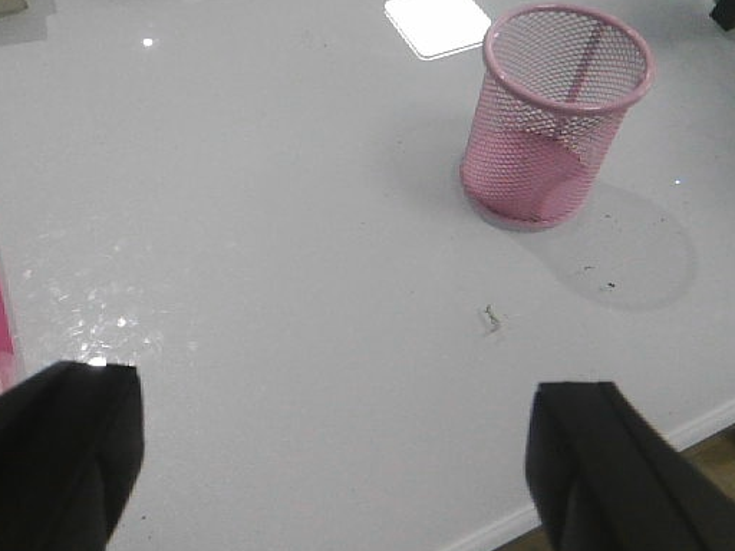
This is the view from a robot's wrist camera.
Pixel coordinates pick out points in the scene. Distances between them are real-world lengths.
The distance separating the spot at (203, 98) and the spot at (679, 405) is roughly 352 millimeters.
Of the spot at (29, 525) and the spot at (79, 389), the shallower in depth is the spot at (29, 525).
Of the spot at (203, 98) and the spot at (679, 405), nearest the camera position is the spot at (679, 405).
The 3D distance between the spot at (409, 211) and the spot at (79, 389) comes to 349 millimeters.
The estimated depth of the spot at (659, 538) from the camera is 77 millimeters.
